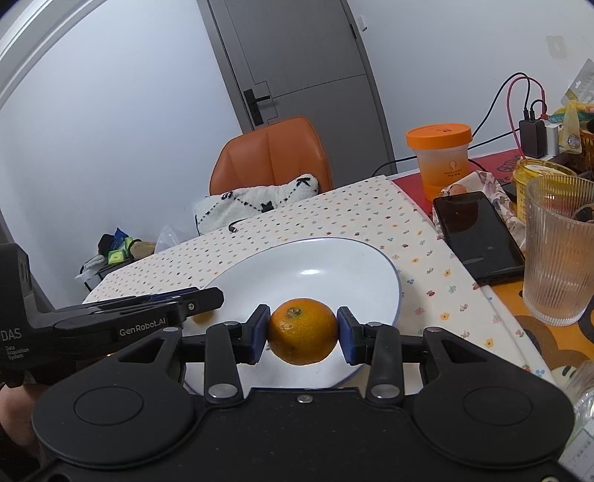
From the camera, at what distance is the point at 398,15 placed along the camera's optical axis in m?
0.864

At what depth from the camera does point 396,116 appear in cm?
144.3

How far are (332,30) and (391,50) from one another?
0.500 meters

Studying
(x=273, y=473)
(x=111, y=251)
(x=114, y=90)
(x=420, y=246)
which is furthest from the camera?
(x=111, y=251)

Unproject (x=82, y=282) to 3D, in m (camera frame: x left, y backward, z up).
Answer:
(1.771, -1.664, -0.302)

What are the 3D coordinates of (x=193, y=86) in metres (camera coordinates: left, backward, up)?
(0.702, -1.431, 0.997)

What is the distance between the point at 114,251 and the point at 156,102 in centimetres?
107.5

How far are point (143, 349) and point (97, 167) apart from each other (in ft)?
7.093

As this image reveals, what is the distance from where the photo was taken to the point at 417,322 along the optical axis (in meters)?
0.212

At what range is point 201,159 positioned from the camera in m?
1.652

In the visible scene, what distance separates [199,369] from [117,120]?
197.9 centimetres

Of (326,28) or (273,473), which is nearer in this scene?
(273,473)

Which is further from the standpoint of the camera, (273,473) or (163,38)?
(163,38)

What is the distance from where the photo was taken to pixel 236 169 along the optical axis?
99.8 centimetres

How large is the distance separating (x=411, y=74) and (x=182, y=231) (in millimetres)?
1723

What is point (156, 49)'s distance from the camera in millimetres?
1265

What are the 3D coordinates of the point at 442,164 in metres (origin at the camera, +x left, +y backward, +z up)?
(-0.192, -0.344, 0.112)

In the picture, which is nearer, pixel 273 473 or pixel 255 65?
pixel 273 473

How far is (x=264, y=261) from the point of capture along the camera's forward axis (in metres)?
0.318

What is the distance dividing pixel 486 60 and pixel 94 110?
2.227m

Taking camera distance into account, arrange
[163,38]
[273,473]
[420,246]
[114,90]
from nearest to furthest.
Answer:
[273,473] → [420,246] → [163,38] → [114,90]

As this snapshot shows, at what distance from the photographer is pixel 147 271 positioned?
0.509m

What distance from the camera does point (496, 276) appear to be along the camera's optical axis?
8.13 inches
